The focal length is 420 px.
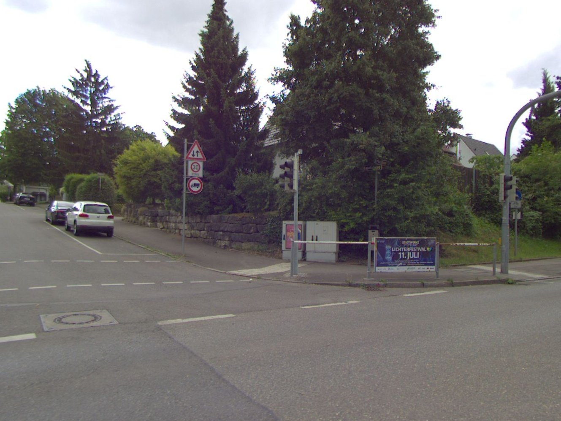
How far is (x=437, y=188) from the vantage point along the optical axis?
60.3 ft

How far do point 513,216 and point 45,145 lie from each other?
209 feet

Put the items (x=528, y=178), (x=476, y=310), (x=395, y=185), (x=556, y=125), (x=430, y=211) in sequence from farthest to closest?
(x=556, y=125)
(x=528, y=178)
(x=430, y=211)
(x=395, y=185)
(x=476, y=310)

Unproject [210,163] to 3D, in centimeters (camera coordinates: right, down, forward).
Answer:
(-345, -221, 2027)

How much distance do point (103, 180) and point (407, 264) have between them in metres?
34.8

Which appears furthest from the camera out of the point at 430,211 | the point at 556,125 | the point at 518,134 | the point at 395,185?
the point at 518,134

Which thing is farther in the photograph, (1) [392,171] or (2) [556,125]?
(2) [556,125]

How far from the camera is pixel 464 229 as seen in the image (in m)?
19.8

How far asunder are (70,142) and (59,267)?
53.9 metres

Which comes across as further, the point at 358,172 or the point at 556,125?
the point at 556,125

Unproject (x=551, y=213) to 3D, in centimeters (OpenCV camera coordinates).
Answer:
(1374, 19, 2219)

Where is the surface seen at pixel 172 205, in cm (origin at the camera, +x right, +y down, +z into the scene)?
(-566, -25, 2139)

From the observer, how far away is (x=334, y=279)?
1072 centimetres

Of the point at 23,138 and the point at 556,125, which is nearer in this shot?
the point at 556,125

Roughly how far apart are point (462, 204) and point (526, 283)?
31.1 feet

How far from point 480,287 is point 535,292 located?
112 cm

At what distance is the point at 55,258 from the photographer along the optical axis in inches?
456

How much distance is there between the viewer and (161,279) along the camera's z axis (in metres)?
9.55

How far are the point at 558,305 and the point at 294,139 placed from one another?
10.6 m

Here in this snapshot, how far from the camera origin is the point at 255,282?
9.86 m

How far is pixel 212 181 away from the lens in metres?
20.6

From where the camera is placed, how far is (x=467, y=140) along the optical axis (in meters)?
54.5

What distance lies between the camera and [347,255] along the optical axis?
15252 mm
